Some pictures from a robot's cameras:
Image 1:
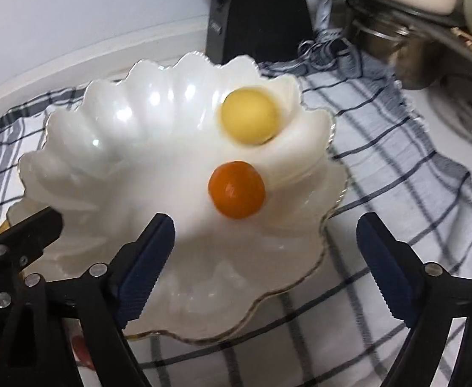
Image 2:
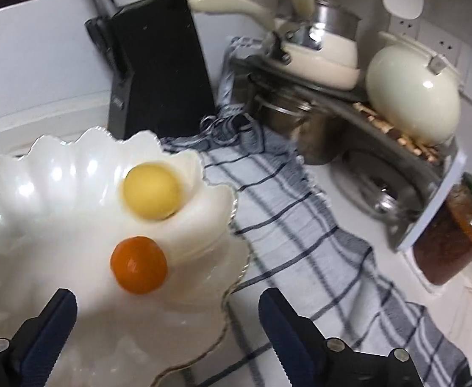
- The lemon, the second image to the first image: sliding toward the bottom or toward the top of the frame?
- toward the top
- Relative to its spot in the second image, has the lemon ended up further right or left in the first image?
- right
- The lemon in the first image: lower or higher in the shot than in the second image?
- higher
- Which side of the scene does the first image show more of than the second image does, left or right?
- left
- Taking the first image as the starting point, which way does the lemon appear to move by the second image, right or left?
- left
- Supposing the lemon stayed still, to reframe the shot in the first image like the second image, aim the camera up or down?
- up
